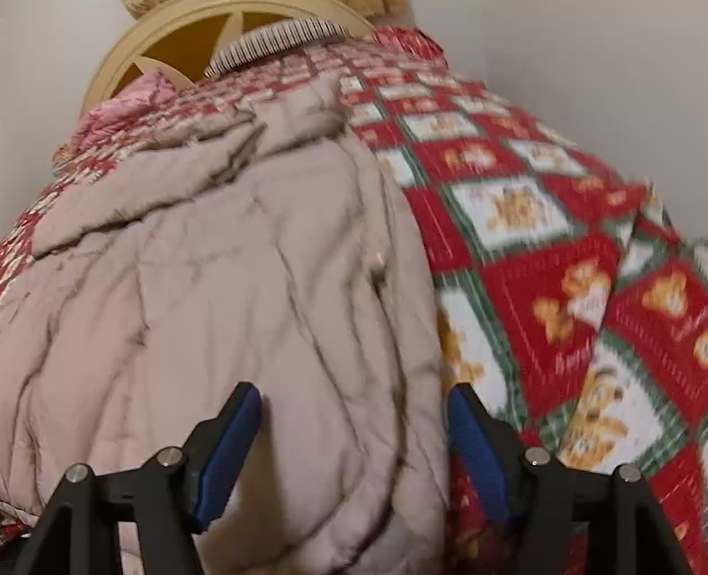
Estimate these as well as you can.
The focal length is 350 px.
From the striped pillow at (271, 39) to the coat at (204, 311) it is 143.4cm.
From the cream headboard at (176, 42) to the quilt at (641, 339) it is 199.2cm.
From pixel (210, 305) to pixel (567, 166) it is 30.5cm.
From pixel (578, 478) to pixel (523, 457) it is 1.7cm.
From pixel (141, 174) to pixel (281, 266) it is 27.7cm.
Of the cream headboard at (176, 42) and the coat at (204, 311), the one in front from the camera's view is the coat.
